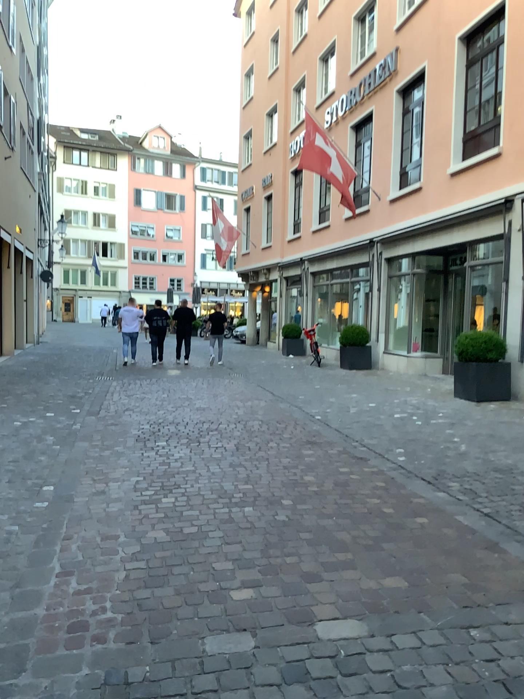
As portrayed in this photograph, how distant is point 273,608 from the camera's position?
252 cm

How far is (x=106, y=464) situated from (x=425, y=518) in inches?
105

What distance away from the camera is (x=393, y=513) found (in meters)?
3.81

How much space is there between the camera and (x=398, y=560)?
305 centimetres

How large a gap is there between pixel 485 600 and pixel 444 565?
381 millimetres

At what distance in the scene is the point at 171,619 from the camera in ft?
8.03

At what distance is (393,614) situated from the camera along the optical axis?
8.15ft

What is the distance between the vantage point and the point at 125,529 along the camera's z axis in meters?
3.45

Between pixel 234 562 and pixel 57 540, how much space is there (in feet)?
3.54

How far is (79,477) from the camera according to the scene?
454 cm

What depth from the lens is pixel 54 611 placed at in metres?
2.54

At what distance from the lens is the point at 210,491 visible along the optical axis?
13.8 ft

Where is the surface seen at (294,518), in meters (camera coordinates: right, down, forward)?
(0.21, 1.11, 3.64)

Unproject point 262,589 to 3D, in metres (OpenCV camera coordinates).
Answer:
(0.01, 1.15, 2.69)

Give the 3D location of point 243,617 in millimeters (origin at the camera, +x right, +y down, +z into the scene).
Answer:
(-76, 1163, 2457)
